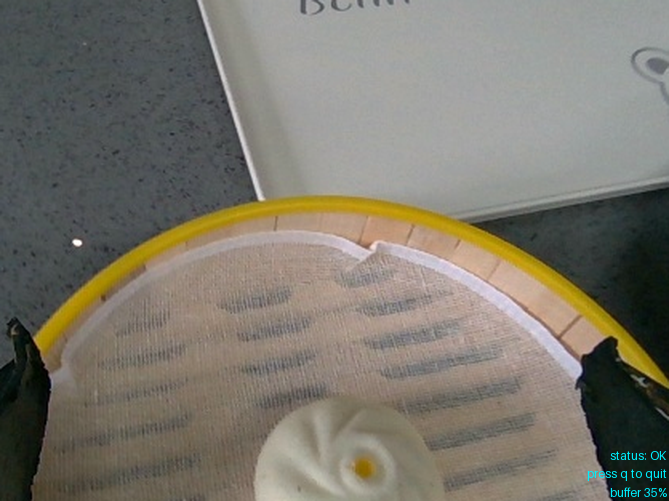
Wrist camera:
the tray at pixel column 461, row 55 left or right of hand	Right
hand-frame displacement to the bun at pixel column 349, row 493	Right by 18 mm, down by 78 mm, forward by 39 mm
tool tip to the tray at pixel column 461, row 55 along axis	321 mm
